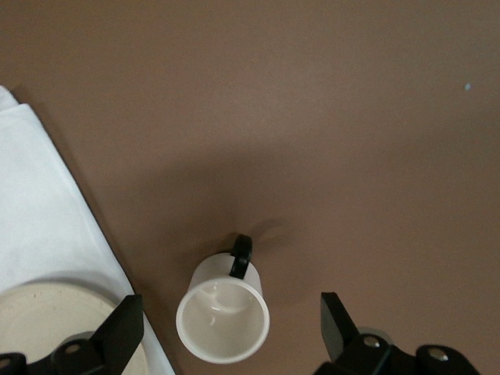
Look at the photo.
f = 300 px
Input: Which vertical line of a 3x3 composition grid lies farther from the plate located at (42, 314): left or right?
Output: Right
Input: Using top-left origin pixel coordinates, which of the cup or the dark handle has the maximum vertical coordinate?
Output: The cup
